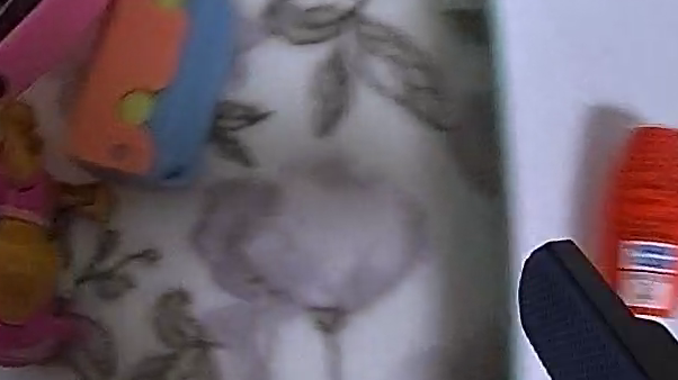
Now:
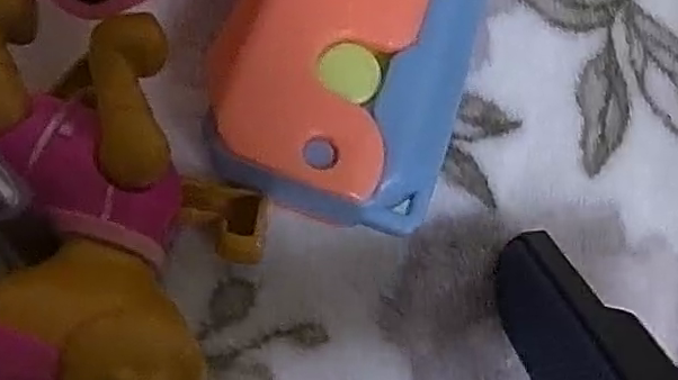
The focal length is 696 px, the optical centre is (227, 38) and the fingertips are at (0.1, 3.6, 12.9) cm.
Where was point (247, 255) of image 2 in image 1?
[106, 214]
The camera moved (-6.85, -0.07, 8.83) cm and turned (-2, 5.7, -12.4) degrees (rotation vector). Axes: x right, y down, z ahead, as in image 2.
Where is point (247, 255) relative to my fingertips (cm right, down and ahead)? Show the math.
In image 1: (106, 214)
Lens distortion: small
Without the rotation = (106, 214) rotated by (2, -5.7, 12.4) degrees = (2, 155)
Disparity in x = 2 - 247 = -245 px
Pixels from centre = 2 - 227 = -225 px
Depth = (focal length × move right - pixels from centre × move ahead) / disparity = (696 × (-6.85) - (-225) × 8.83) / (-245) = (-4767.6 - (-1986.75)) / (-245) = -2780.85 / (-245) = 11.4 cm
Right of the camera ≈ 0.3 cm
Down from the camera ≈ 3.7 cm
Offset = (right, down, depth) - fingertips = (0.3, 3.7, 11.4) - (0.1, 3.6, 12.9) = (0.2, 0.1, -1.5) cm
Between the fingers? yes
